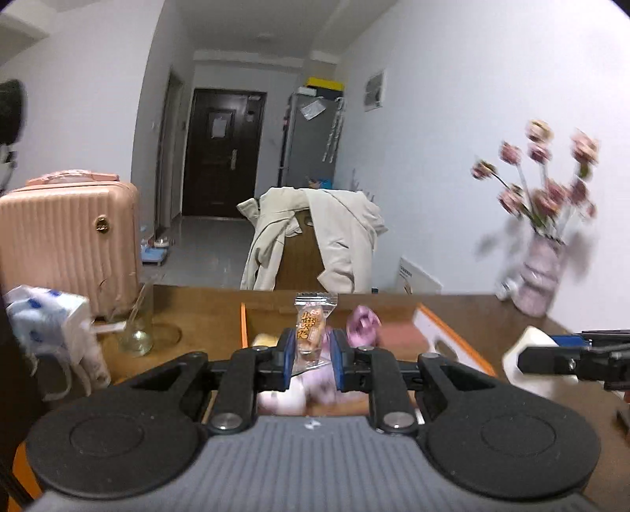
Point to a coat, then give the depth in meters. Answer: (340, 236), 1.19 m
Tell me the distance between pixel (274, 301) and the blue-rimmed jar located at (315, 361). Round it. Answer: I don't see any blue-rimmed jar in this image.
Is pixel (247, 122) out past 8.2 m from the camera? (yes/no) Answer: no
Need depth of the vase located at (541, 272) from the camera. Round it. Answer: 0.67 m
